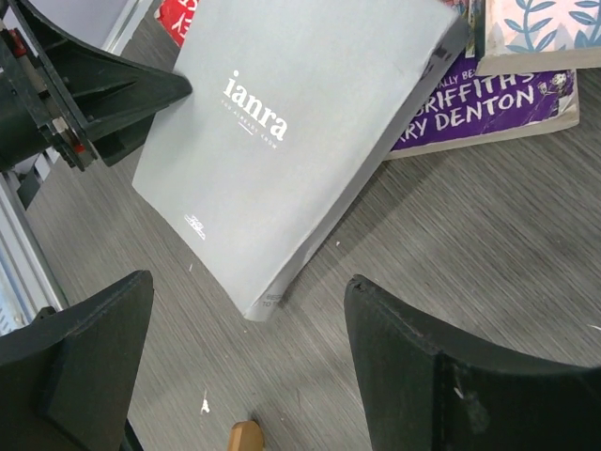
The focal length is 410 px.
Prompt: Give the lateral move that would center the gripper on the white book seen at <313, 72>. Answer in a sentence.
Response: The left/right gap between the gripper fingers and the white book seen at <313, 72> measures 3.6 cm right.

Prompt: Give the lateral move that would center the gripper on the purple paperback seen at <479, 105>. Answer in a sentence.
Response: The left/right gap between the gripper fingers and the purple paperback seen at <479, 105> measures 12.6 cm right.

